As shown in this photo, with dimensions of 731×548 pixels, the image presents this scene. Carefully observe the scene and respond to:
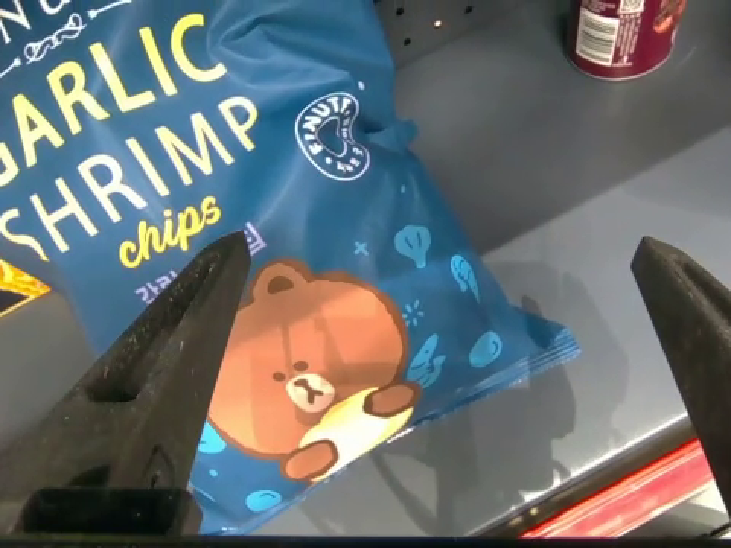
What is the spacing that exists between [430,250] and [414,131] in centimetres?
15.6

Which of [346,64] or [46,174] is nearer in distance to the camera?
[46,174]

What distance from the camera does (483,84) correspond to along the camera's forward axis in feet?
1.108

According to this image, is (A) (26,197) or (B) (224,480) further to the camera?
(B) (224,480)

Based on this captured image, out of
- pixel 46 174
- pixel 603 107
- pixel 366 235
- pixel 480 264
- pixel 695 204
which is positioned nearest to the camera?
pixel 46 174

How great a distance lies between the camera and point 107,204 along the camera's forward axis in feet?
0.492

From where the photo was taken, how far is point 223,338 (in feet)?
0.371

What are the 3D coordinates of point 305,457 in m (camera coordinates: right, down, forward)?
(-0.024, 0.074, 0.204)

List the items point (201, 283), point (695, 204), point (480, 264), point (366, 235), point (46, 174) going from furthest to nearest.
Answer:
point (695, 204) → point (480, 264) → point (366, 235) → point (46, 174) → point (201, 283)

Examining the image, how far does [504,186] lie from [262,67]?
0.175 metres

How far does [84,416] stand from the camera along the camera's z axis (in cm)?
8.0

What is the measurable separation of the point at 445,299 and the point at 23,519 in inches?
6.07

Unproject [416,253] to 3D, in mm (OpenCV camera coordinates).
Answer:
(20, -8, 195)

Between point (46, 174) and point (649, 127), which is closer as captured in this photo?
point (46, 174)

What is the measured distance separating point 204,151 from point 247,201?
21 millimetres

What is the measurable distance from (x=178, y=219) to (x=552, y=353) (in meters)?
0.182

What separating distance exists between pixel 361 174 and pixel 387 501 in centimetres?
15.6

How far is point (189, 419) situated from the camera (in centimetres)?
9.6

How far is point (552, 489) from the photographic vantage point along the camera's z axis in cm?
22.4

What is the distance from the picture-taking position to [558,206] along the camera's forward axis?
0.935 ft

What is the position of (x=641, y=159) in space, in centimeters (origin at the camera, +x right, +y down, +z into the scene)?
(16.3, -6.8, 28.4)

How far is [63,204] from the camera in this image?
0.150 metres

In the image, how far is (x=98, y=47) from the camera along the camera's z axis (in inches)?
5.84
